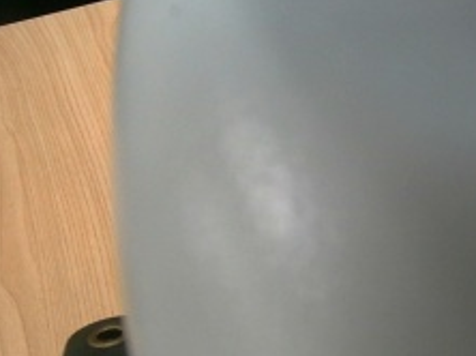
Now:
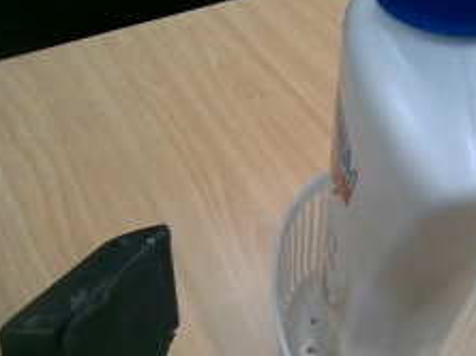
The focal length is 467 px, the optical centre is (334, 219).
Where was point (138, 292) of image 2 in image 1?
on the gripper
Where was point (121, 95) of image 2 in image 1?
[93, 77]
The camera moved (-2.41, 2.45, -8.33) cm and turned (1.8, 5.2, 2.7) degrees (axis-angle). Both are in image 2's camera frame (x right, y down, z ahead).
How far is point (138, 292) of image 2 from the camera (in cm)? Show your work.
In image 1: it moves with the camera, so can't triangulate
Depth by eye ≈ 7.7 cm
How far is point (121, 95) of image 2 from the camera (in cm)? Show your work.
In image 1: (93, 77)
Lens distortion: small
With the camera's turn undone = (93, 77) rotated by (-1.8, -5.2, -2.7) degrees = (33, 99)
Shift in x = 33 - 121 = -88 px
Pixels from centre = 33 - 334 = -301 px
Depth = (focal length × move right - pixels from centre × move ahead) / shift = (467 × (-2.41) - (-301) × (-8.33)) / (-88) = (-1125.47 - 2507.33) / (-88) = -3632.8 / (-88) = 41.3 cm
